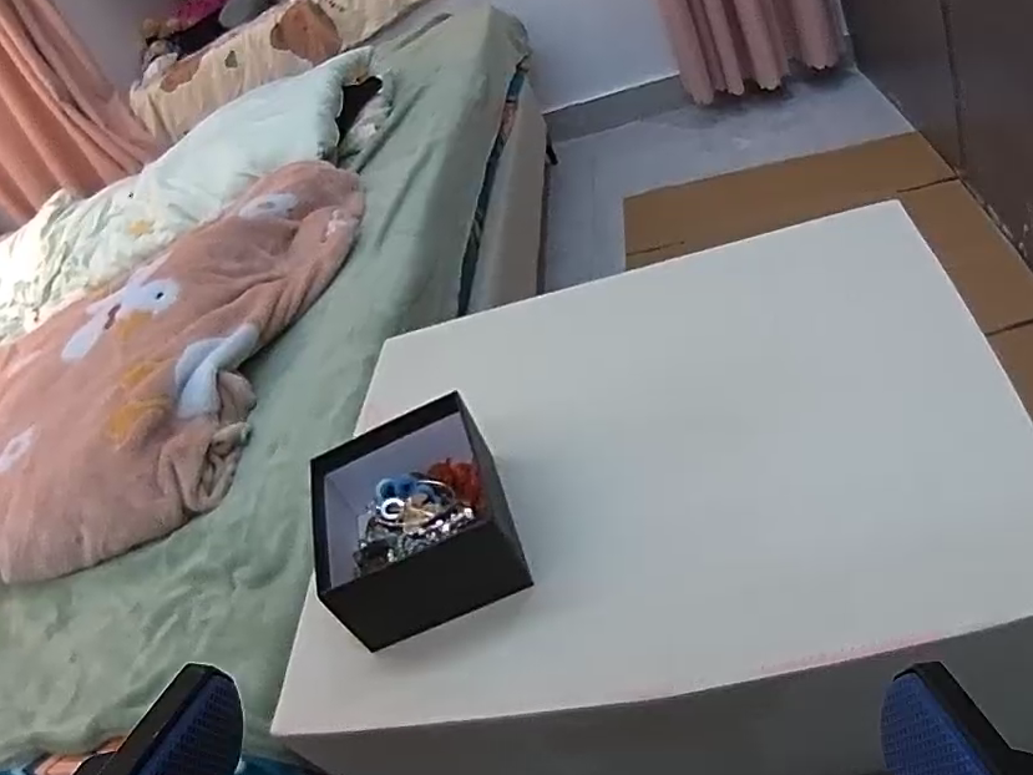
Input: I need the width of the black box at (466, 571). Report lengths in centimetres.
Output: 11 cm.
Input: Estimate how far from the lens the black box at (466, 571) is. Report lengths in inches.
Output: 15 in.
